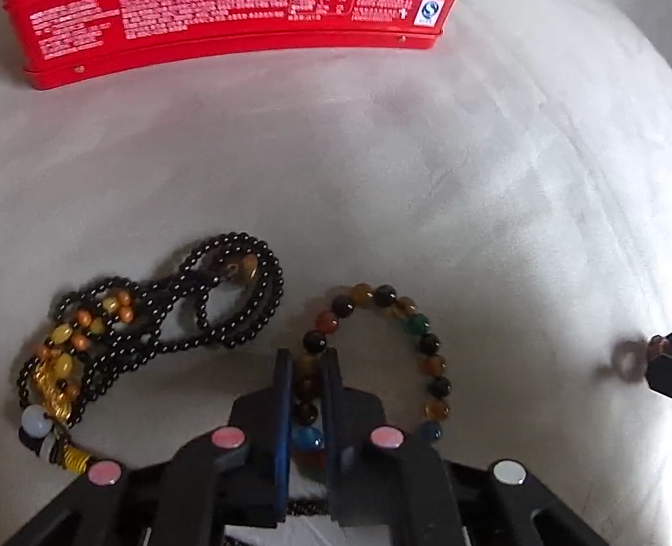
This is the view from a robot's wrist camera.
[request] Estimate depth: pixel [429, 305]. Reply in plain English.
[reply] In this image, the depth of pixel [429, 305] is roughly 149mm.
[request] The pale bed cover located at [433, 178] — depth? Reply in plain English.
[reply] Seen from the camera, the pale bed cover located at [433, 178] lies at a depth of 174mm.
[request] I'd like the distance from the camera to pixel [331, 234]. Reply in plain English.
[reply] Looking through the camera, pixel [331, 234] is about 151mm away.
